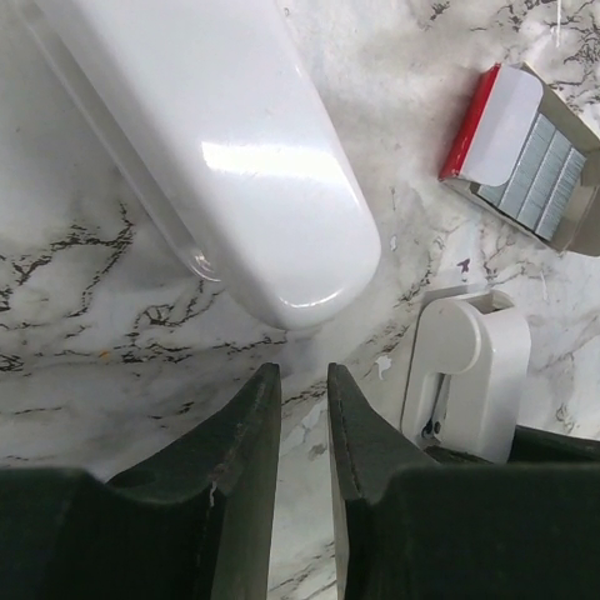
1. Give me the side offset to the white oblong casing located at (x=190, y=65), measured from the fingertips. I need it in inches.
0.5 to the left
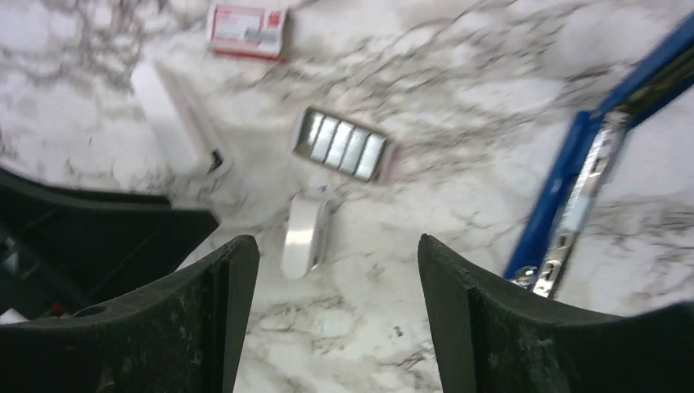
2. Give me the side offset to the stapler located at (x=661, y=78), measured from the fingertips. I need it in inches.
6.9 to the right
